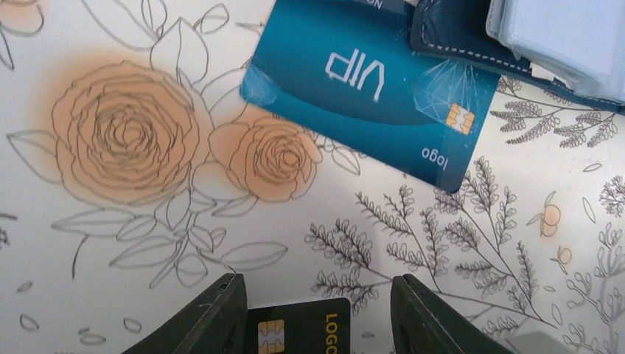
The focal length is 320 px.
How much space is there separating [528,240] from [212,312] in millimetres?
126

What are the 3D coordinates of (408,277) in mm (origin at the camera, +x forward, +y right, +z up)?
(87, 26, -28)

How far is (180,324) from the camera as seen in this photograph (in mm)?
64

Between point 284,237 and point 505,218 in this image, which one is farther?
point 505,218

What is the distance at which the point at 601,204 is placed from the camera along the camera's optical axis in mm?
141

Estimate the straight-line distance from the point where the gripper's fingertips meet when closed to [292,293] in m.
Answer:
0.01

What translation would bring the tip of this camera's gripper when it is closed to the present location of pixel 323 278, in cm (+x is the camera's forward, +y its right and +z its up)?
(1.1, 0.2, 0.0)

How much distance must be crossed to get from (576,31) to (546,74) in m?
0.02

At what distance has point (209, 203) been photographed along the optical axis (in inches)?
3.73

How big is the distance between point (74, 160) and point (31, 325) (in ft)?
0.15

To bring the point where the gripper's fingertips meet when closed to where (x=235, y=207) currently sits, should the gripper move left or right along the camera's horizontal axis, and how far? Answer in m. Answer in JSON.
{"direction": "left", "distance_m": 0.026}

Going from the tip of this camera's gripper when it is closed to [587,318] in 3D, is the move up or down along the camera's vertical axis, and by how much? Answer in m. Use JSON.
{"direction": "down", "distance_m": 0.030}

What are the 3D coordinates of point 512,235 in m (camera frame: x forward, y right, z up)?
(0.128, 0.080, -0.024)

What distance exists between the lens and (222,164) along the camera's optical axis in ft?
0.31

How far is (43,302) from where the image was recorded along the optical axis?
84mm

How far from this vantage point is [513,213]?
0.13 m

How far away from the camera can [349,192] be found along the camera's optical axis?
10.7cm

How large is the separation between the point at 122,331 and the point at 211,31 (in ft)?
0.29

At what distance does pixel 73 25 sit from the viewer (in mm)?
82

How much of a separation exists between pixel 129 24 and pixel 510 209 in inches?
5.73

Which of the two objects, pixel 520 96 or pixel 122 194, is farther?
pixel 520 96

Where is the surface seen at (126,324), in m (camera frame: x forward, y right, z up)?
(0.090, -0.054, -0.042)

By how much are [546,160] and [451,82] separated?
5.6cm

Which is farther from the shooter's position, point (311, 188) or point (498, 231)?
point (498, 231)

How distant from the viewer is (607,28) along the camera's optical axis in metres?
0.11
